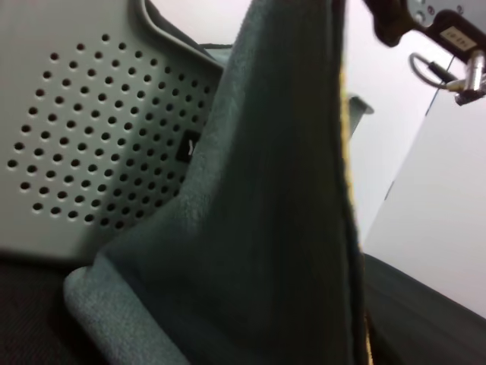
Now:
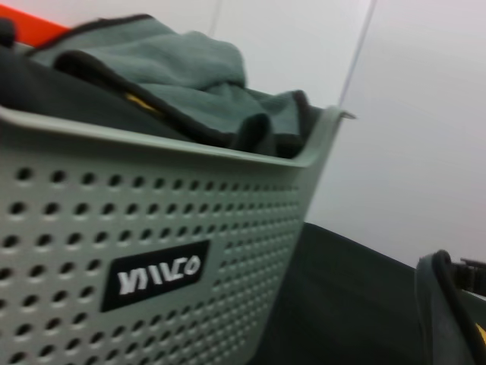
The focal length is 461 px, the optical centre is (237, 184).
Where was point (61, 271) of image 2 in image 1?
[161, 123]
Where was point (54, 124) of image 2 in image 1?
[171, 37]
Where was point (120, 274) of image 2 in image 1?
[189, 142]
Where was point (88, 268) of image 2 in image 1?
[174, 128]
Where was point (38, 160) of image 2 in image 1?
[161, 56]
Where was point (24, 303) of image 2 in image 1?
[141, 132]
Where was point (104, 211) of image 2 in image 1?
[186, 98]
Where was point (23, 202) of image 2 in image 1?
[151, 76]
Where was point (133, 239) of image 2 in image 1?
[199, 123]
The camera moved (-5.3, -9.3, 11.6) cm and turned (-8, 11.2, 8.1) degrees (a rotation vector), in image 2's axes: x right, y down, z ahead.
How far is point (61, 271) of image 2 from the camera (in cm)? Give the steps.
Match in image 1: (161, 123)
Lens distortion: small
Without the rotation = (161, 123) rotated by (8, -11.2, -8.1) degrees = (47, 70)
Shift in y = 70 − 271 = -201 px
Pixels from centre = 70 − 184 = -114 px
Depth = (focal length × move down − pixels from centre × move ahead) / shift = (461 × (-9.3) − (-114) × 11.6) / (-201) = (-4287.3 − (-1322.4)) / (-201) = -2964.9 / (-201) = 14.8 cm
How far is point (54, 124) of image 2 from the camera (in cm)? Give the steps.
Match in image 1: (171, 37)
Lens distortion: small
Without the rotation = (171, 37) rotated by (8, -11.2, -8.1) degrees = (41, -29)
Shift in y = -29 − 124 = -153 px
Pixels from centre = -29 − 184 = -213 px
Depth = (focal length × move down − pixels from centre × move ahead) / shift = (461 × (-9.3) − (-213) × 11.6) / (-153) = (-4287.3 − (-2470.8)) / (-153) = -1816.5 / (-153) = 11.9 cm
